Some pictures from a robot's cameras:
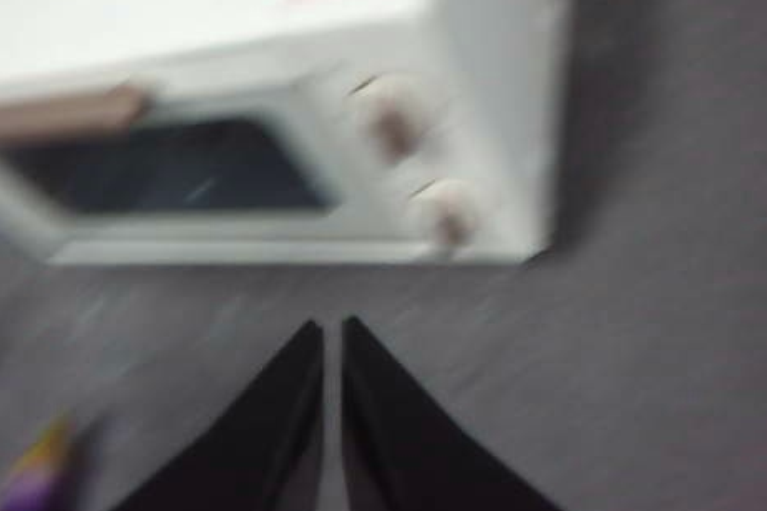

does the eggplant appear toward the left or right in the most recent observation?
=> Left.
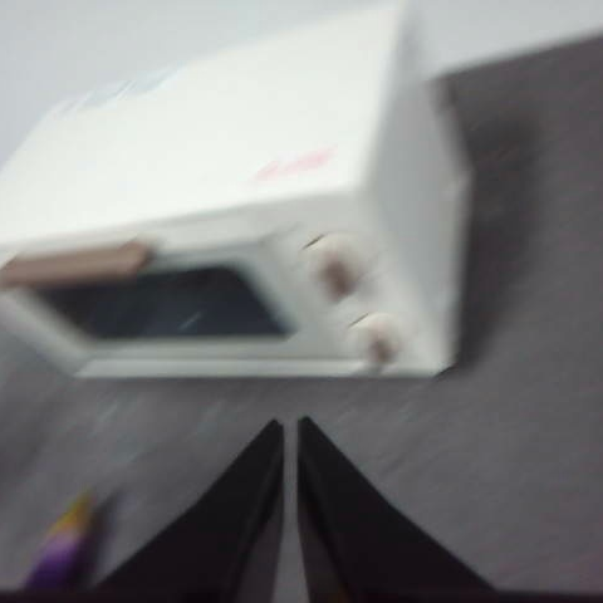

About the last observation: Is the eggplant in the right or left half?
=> Left.
